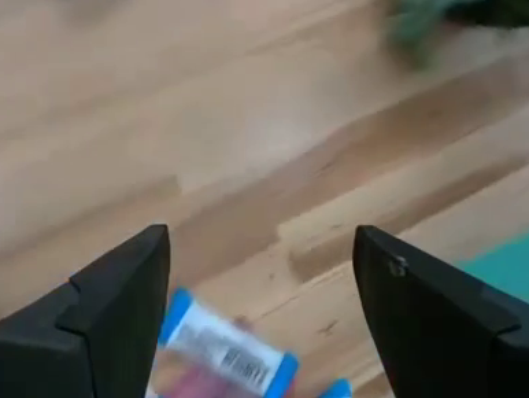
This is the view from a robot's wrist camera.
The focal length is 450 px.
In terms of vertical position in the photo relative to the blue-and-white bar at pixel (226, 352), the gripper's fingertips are further up.
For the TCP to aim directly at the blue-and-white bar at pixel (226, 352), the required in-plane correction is 10mm left and 143mm down.
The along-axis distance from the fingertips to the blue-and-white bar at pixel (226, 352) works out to 123mm.
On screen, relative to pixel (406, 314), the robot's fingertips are higher.
